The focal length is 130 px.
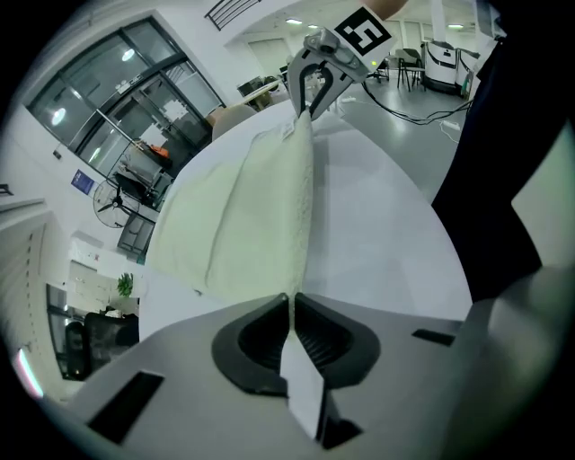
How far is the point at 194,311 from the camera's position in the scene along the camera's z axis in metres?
0.165

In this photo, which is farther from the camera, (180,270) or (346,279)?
(180,270)

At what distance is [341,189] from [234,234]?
6.15 inches

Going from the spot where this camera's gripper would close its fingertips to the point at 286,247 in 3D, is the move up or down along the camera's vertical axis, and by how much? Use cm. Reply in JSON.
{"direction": "up", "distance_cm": 3.4}

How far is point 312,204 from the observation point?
0.508 feet

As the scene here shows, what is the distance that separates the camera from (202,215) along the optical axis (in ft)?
0.826

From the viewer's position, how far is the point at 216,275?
173mm

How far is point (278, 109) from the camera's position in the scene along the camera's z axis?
1.210 ft

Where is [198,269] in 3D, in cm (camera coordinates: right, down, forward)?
(-14.8, 6.6, 19.4)

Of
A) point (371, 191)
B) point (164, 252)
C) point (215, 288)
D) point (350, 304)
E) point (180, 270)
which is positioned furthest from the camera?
point (164, 252)

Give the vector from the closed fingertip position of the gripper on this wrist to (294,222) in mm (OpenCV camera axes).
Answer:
(-1, -61, 38)

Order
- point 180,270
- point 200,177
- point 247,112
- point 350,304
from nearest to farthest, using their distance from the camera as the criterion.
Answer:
point 350,304 < point 180,270 < point 200,177 < point 247,112

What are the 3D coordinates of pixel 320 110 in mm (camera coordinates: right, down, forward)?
(53, -195, 175)

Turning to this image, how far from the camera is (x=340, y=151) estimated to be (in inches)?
7.14

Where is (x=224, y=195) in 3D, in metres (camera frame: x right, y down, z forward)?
(-0.124, -0.066, 0.245)

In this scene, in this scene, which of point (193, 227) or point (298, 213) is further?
point (193, 227)

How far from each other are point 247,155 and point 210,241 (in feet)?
0.660

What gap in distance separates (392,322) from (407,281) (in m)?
0.043

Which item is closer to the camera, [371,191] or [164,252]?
[371,191]

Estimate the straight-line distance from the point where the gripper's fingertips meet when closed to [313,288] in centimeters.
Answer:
2.1

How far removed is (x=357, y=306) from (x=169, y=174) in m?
3.878

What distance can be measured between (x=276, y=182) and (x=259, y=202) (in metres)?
0.036

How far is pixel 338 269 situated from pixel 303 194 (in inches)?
3.57

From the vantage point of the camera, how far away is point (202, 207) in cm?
26.5

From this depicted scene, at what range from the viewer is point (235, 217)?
20.1 cm

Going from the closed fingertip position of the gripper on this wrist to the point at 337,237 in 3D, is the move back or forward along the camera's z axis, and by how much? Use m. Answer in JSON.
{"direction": "forward", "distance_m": 0.024}

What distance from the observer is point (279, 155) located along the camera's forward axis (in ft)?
0.671
